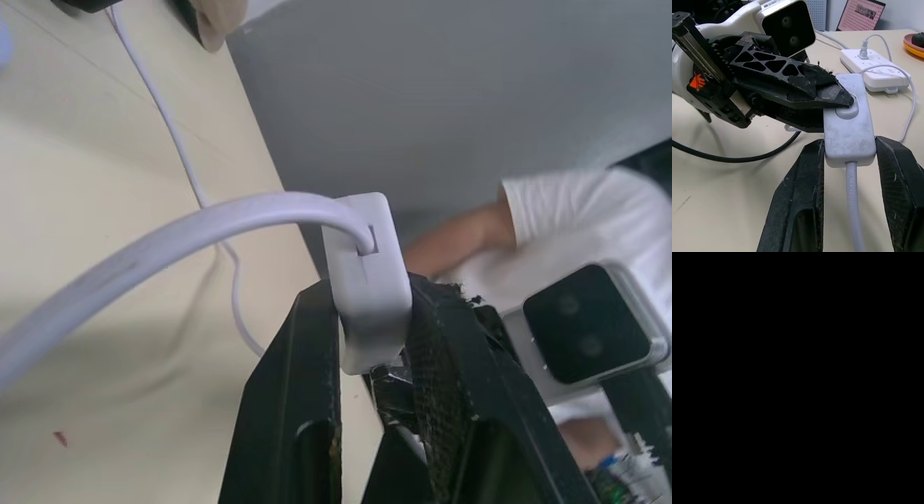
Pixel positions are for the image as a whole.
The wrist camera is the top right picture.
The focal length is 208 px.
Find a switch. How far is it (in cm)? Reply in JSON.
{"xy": [849, 132], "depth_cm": 9.8}
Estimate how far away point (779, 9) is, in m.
0.148
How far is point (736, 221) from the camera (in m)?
0.188
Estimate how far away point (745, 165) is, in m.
0.237
